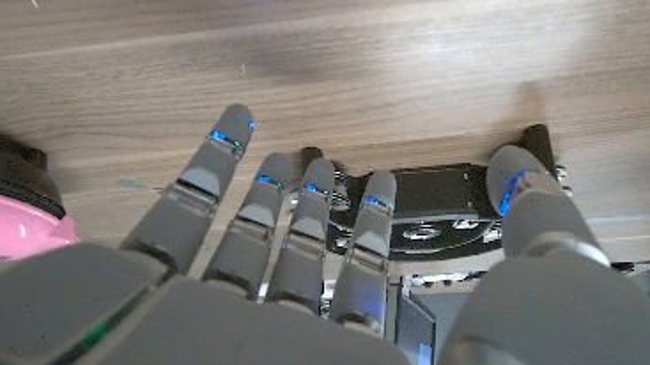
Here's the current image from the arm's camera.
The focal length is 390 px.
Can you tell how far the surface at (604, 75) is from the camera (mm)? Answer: Roughly 224 millimeters from the viewpoint.
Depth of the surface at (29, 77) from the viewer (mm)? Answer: Maybe 248 millimeters.
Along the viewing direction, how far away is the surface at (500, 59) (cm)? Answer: The surface at (500, 59) sits about 21.7 centimeters away.
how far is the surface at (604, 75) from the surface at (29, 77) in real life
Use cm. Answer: 33.7 centimeters
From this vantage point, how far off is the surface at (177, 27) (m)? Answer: The surface at (177, 27) sits about 0.210 meters away.
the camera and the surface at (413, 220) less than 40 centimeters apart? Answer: Yes.
